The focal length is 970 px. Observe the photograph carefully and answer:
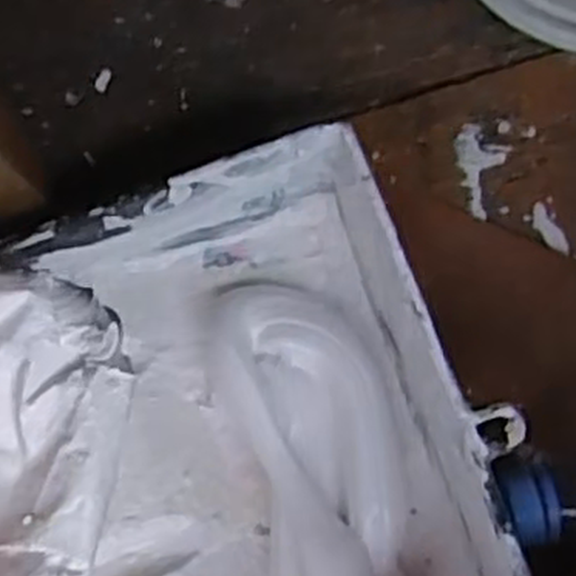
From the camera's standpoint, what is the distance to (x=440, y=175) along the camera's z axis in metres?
0.499

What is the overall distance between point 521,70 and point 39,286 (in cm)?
34.7

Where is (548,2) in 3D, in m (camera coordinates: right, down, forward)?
(0.140, -0.153, 0.508)

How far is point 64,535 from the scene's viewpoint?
234 millimetres

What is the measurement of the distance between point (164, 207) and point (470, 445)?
0.553 feet

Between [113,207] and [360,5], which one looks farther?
[360,5]

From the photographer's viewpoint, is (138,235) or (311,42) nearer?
(138,235)

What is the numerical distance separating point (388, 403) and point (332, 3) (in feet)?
0.722

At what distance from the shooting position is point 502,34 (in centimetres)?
51.6

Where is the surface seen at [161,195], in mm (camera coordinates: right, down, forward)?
(-56, -41, 430)

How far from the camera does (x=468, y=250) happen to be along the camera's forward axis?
0.493 metres

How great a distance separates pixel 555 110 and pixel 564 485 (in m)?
0.192

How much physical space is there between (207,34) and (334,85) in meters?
0.074

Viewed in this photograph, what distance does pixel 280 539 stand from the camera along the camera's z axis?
0.439 metres

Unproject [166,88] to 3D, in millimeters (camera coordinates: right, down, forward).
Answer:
(-65, -106, 511)

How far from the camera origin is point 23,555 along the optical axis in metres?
0.237

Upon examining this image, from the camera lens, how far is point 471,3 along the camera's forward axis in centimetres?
51.9

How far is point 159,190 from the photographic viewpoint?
0.428 m

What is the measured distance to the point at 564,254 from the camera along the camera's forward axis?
0.488 m

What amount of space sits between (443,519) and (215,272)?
0.159 meters
